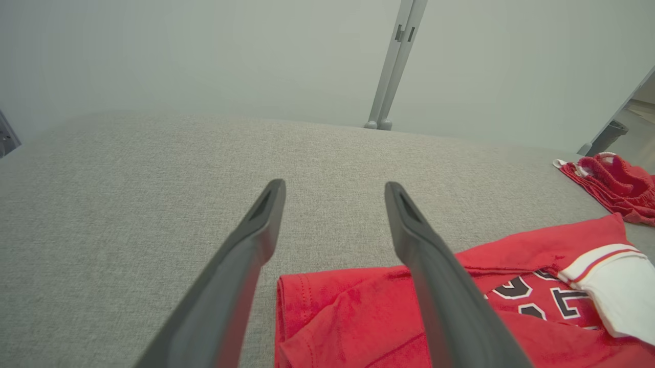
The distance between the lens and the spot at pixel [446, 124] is 79 centimetres.
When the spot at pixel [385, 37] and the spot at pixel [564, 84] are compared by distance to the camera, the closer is the spot at pixel [385, 37].
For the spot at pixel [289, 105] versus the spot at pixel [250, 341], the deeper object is the spot at pixel [289, 105].
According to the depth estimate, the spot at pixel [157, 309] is 16 centimetres from the camera.
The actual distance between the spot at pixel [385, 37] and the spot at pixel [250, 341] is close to 65 centimetres.
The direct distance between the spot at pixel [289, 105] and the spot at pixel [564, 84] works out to 89 centimetres.
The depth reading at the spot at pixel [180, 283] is 17 centimetres.
